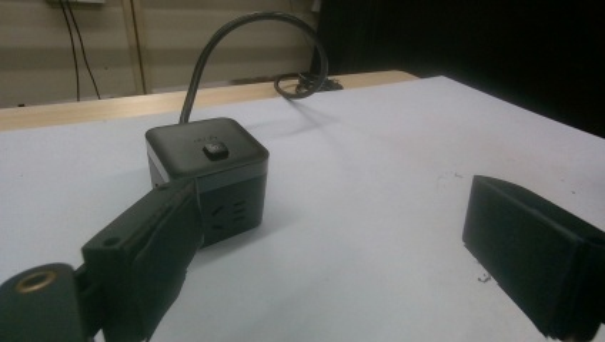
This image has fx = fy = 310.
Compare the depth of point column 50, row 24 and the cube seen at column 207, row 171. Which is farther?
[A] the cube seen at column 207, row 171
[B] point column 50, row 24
B

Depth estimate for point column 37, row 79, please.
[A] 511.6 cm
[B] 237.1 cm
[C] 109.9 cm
C

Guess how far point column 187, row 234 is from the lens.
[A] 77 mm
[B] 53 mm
A

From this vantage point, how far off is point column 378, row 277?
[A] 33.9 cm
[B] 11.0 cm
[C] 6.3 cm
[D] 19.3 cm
D

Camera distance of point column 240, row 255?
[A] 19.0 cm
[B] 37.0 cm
A

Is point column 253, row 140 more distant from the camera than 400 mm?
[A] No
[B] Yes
A

